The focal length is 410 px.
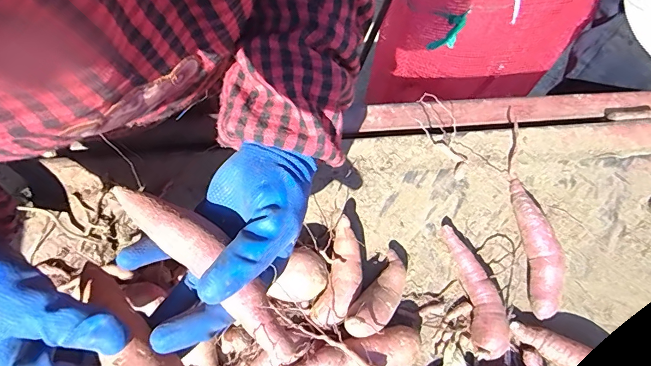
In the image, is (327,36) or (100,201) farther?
(100,201)

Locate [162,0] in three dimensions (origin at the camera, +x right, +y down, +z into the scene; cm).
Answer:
(-7.6, -8.5, 19.0)

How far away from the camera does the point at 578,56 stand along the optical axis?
61.6 cm

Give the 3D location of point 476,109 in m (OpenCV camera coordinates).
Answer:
(0.197, -0.096, 0.532)

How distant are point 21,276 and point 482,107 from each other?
50.8 cm

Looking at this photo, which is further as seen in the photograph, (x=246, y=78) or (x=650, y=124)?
(x=650, y=124)

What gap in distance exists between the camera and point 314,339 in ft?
1.245

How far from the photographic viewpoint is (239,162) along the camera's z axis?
0.288m

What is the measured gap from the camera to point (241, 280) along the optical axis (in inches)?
9.15

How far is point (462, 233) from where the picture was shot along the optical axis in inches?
17.57

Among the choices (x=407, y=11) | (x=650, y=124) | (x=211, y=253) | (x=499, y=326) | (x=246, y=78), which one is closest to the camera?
(x=211, y=253)

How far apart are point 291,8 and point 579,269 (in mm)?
400

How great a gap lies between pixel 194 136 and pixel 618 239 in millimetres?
495

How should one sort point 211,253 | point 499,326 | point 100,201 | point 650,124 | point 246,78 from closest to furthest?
point 211,253, point 246,78, point 499,326, point 100,201, point 650,124

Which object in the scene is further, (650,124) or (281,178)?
(650,124)

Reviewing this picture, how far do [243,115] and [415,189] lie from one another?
25.0cm

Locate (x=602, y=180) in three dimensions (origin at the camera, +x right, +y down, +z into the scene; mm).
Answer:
(322, -3, 475)

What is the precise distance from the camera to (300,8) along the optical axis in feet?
0.877

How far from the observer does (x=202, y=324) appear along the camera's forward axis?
0.826ft

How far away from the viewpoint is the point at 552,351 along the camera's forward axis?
388 mm

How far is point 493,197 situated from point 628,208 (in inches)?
6.09

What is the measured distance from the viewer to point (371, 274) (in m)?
0.419

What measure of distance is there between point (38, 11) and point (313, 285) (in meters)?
0.310
